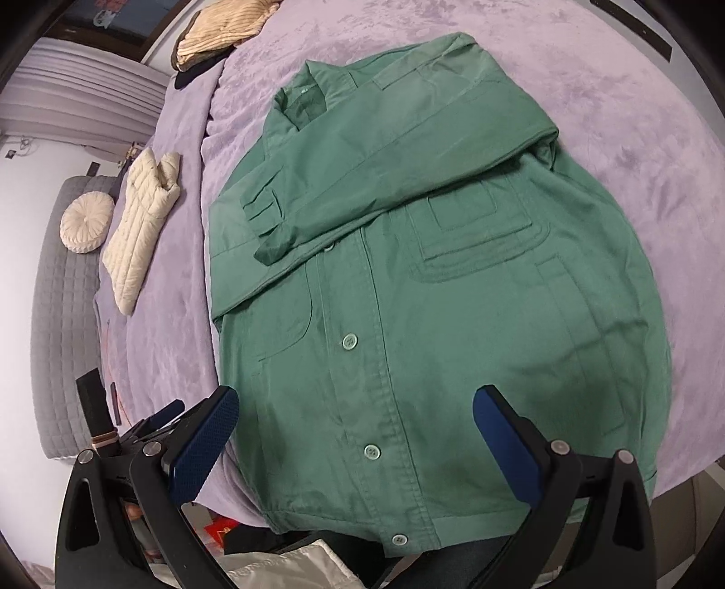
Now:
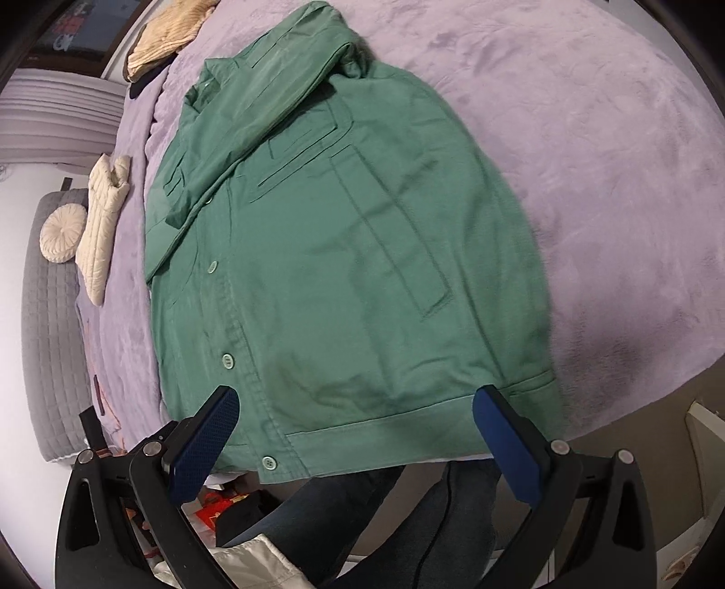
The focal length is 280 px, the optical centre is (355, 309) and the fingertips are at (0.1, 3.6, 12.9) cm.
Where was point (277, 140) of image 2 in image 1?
[443, 204]
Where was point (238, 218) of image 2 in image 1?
[390, 291]
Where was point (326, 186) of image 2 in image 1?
[540, 304]
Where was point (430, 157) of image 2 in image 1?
[642, 316]
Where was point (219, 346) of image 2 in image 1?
[363, 436]
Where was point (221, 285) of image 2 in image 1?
[375, 372]
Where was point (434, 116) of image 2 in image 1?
[641, 267]
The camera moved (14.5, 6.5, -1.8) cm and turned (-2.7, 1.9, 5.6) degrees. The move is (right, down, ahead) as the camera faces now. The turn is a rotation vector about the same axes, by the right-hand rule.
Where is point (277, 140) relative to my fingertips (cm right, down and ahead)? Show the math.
Same point in image 1: (443, 204)
Lens distortion: too large to triangulate
Estimated depth ≈ 24.5 cm
Right of the camera ≈ -8.1 cm
Down from the camera ≈ -17.6 cm
From the fingertips = (right, down, depth) − fingertips = (-8.1, -17.6, 24.5) − (0.1, 3.6, 12.9) = (-8.2, -21.2, 11.6) cm
If I closed now, would that point be between the fingertips? no
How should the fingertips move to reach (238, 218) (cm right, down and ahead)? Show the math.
Same point in image 1: (390, 291)
Lens distortion: too large to triangulate
Estimated depth ≈ 26.5 cm
Right of the camera ≈ -12.4 cm
Down from the camera ≈ -9.6 cm
From the fingertips = (right, down, depth) − fingertips = (-12.4, -9.6, 26.5) − (0.1, 3.6, 12.9) = (-12.5, -13.2, 13.6) cm
If I closed now, would that point be between the fingertips? no
